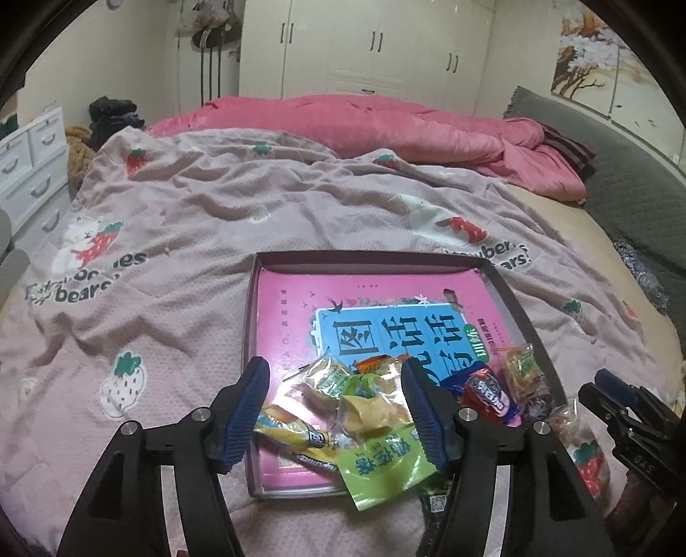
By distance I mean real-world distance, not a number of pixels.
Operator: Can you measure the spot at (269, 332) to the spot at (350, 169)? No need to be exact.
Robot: roughly 39 cm
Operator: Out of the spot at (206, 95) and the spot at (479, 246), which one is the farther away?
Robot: The more distant is the spot at (206, 95).
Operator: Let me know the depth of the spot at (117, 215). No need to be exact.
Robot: Roughly 31 cm.
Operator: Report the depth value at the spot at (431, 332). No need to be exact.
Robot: Close to 26 cm.
